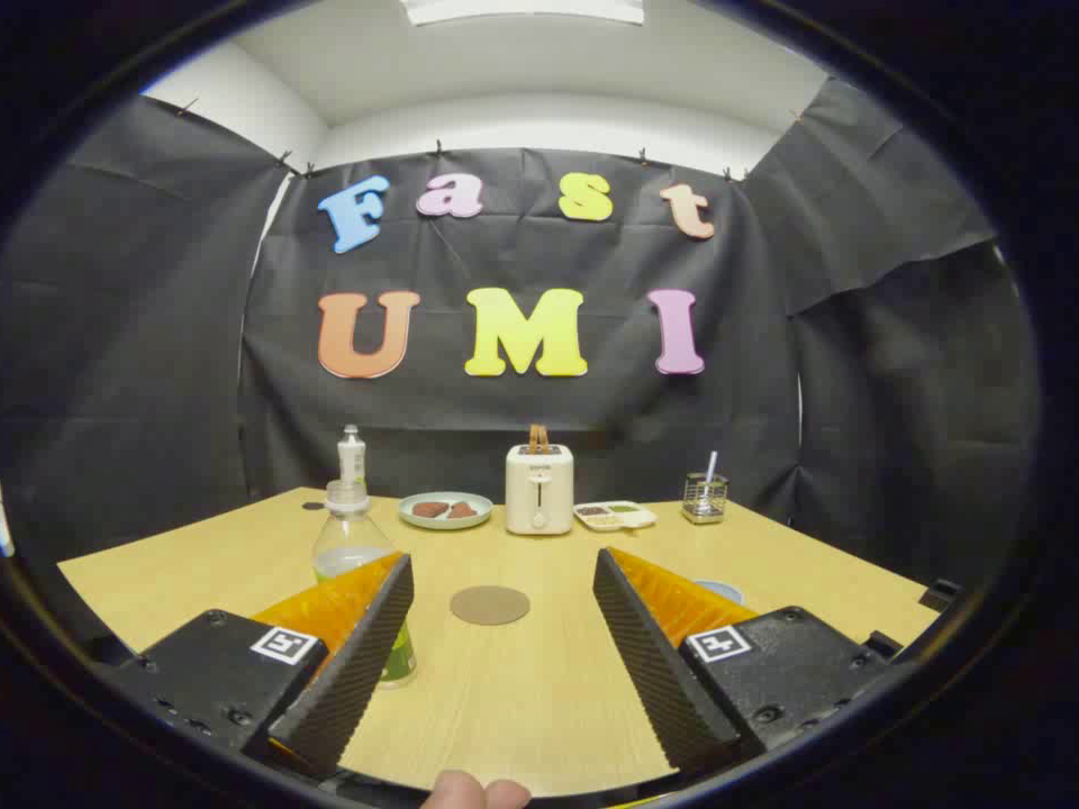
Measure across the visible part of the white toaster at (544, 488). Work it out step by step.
Real span ≈ 11.6 cm
Edge pixels: (506, 488), (572, 488)
Apparent span = 572 - 506 = 66 px
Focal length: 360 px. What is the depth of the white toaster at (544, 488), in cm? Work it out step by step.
Depth = focal length × real span / apparent span = 360 × 11.6 / 66 = 63.3 cm
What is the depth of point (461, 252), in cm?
97.6
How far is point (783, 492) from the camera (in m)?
0.890
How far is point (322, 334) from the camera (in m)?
0.941
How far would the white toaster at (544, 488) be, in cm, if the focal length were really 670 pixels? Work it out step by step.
Depth = focal length × real span / apparent span = 670 × 11.6 / 66 = 117.8 cm
